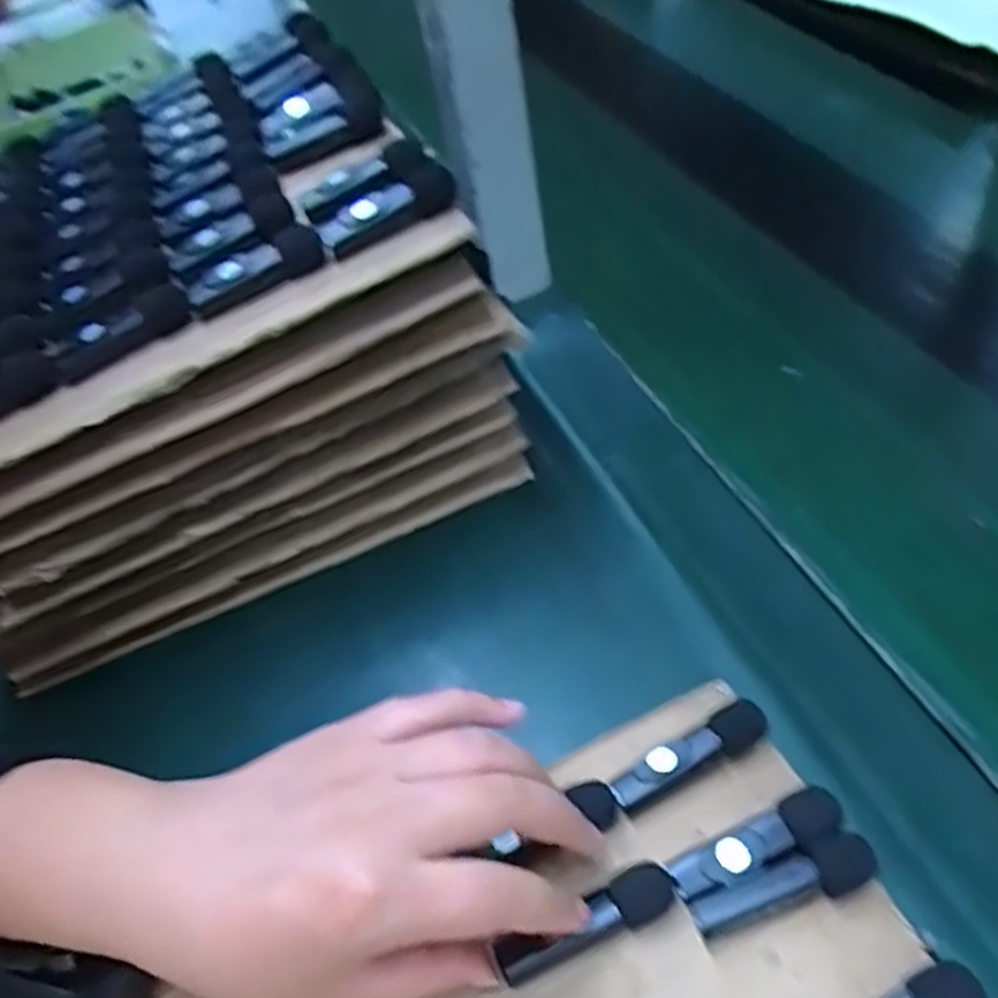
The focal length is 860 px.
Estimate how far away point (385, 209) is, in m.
0.384
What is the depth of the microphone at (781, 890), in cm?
29.3
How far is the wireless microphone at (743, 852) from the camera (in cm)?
30.3
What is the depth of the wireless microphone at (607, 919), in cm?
29.9
